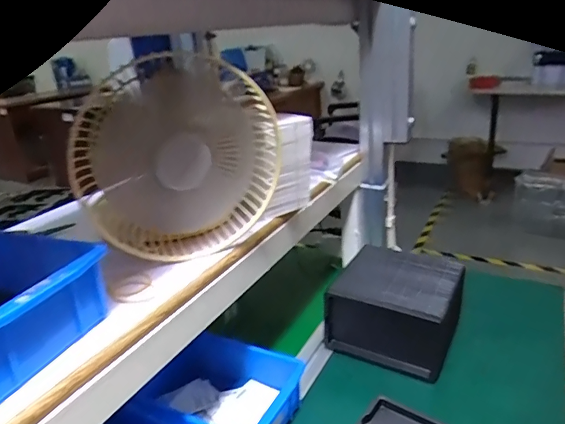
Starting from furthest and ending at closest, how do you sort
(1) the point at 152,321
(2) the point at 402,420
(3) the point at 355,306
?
(3) the point at 355,306 → (2) the point at 402,420 → (1) the point at 152,321

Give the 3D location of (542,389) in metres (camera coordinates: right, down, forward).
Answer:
(0.337, 0.230, 0.594)

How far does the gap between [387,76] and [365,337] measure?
41.8 cm

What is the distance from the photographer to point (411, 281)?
64.8 cm

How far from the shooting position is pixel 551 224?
7.695 ft

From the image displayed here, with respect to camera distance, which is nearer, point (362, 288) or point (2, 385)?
point (2, 385)

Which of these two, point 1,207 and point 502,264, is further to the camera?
point 502,264

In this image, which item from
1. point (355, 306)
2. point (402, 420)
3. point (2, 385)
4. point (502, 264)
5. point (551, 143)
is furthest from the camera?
point (551, 143)

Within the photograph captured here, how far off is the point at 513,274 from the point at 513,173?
1.930ft

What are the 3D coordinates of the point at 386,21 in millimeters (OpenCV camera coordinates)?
(160, -294, 705)

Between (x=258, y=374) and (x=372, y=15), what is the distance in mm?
541

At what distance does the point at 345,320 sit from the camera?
0.65m

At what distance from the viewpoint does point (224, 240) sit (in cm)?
48.9

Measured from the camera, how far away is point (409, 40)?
0.68 metres

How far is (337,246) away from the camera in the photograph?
34.60 inches

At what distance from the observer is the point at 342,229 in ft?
2.80

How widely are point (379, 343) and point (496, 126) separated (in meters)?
2.43

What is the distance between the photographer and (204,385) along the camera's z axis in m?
0.61

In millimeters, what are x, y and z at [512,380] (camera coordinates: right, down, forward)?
(295, 216, 587)

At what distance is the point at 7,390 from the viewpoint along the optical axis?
29.7 cm

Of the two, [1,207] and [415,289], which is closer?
[415,289]

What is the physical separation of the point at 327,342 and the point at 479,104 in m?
2.17

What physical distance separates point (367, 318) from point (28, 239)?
0.43 metres
